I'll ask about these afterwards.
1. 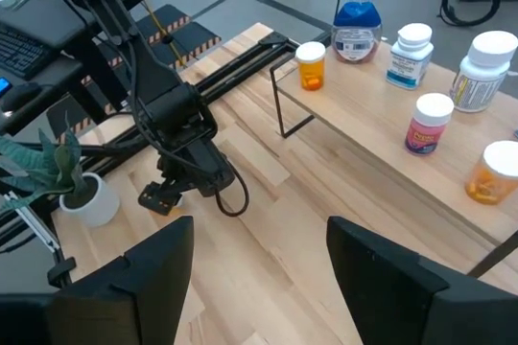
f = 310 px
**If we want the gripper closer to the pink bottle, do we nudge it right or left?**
Right

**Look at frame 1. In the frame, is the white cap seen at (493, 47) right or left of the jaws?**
Right

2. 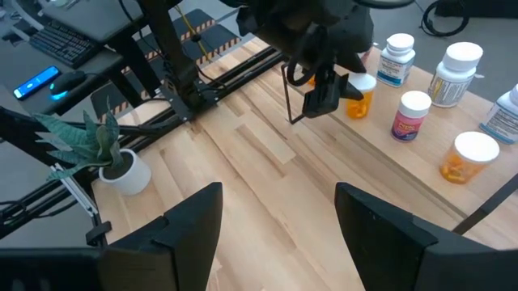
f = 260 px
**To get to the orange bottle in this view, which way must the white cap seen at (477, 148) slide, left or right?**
Left

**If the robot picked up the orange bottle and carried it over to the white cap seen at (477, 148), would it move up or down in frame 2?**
Down

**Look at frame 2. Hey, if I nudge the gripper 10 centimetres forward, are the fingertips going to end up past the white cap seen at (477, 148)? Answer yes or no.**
No

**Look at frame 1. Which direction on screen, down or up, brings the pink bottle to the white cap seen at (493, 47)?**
Up

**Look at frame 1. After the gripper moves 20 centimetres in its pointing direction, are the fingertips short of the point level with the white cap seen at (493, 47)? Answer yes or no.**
Yes

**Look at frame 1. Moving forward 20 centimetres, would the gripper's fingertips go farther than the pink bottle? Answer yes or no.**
No

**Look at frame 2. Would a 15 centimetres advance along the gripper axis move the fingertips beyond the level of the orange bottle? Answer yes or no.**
No

